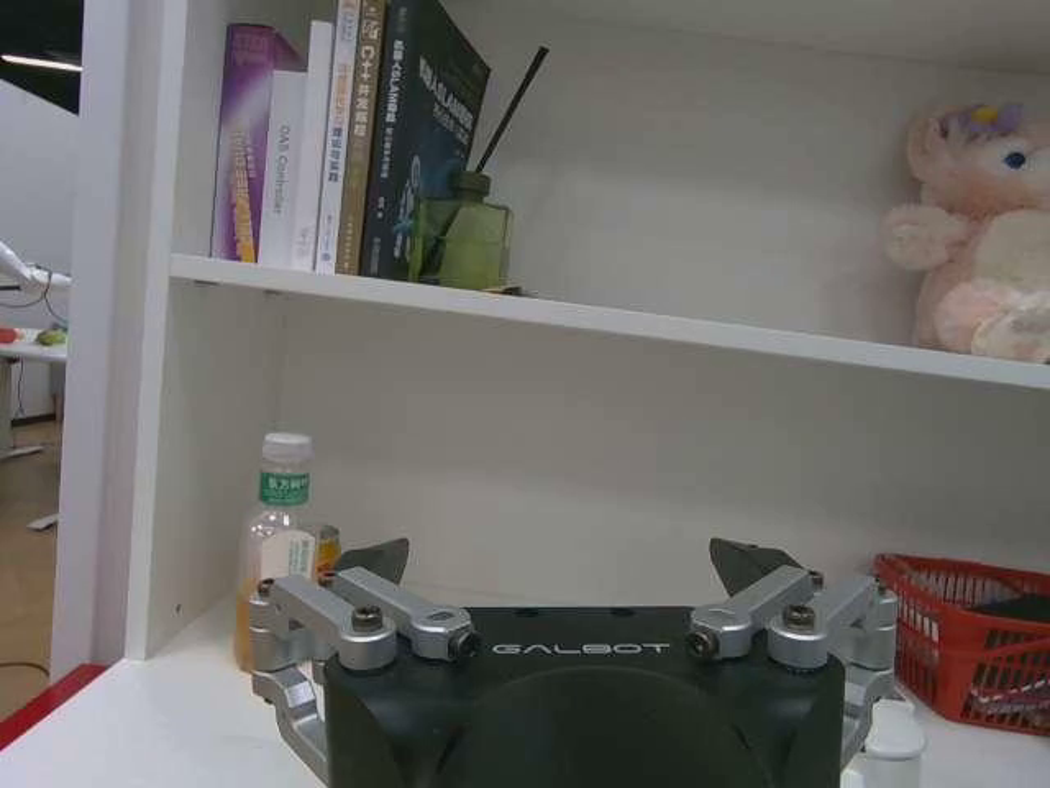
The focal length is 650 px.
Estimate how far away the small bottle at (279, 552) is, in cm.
55.2
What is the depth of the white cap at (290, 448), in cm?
53.9
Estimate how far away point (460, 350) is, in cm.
75.9
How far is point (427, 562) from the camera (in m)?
0.785
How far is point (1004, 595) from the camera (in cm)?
75.8
